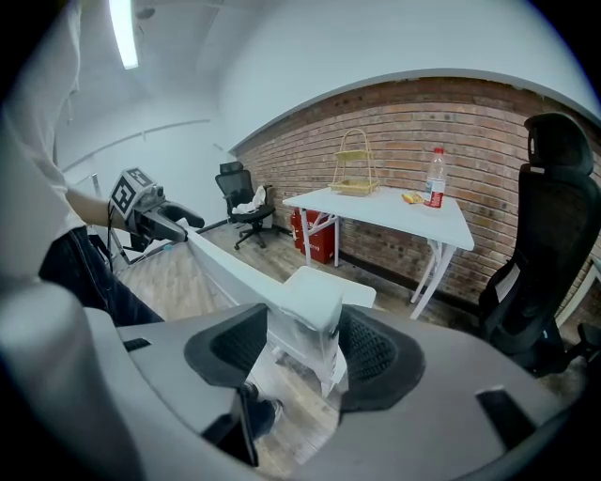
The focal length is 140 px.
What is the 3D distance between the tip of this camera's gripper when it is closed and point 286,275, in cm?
127.3

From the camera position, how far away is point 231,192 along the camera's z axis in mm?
1839

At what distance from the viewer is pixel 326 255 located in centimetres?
137.2

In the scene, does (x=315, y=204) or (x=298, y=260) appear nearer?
(x=315, y=204)

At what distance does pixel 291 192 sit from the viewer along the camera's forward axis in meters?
1.64

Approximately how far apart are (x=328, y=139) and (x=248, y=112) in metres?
1.26

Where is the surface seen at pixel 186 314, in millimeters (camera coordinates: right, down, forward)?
(-1038, 701, 985)

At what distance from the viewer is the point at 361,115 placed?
75.6cm

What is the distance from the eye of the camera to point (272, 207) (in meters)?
1.90

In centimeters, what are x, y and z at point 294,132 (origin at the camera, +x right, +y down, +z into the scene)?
(-7.1, -103.7, 124.1)

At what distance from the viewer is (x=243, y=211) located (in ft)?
5.96

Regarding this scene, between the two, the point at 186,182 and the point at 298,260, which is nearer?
the point at 298,260

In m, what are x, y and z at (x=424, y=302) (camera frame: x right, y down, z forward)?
(0.542, 0.291, 0.476)

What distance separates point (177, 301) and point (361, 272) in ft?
6.04

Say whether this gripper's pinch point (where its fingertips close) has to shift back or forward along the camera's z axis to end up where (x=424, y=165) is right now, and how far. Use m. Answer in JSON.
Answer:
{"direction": "forward", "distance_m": 0.520}

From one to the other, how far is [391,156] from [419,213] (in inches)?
22.11

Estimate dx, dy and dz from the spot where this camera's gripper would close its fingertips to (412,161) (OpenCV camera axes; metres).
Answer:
(0.675, -0.507, 0.562)

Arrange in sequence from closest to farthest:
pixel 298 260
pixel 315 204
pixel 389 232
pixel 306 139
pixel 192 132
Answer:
pixel 315 204 < pixel 389 232 < pixel 306 139 < pixel 298 260 < pixel 192 132

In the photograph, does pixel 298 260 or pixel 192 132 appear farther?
pixel 192 132

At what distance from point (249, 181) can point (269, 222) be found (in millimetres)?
697

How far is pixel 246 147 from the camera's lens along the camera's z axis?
2.04 m

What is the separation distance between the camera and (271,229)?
227.5 centimetres

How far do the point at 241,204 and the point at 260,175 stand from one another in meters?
0.54

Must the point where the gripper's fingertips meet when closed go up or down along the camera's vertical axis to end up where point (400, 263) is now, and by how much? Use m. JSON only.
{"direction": "down", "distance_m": 0.159}

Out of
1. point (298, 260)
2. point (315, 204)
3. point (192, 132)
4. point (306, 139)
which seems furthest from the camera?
point (192, 132)

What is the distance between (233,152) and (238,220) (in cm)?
175.8

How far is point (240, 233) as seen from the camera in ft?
7.13
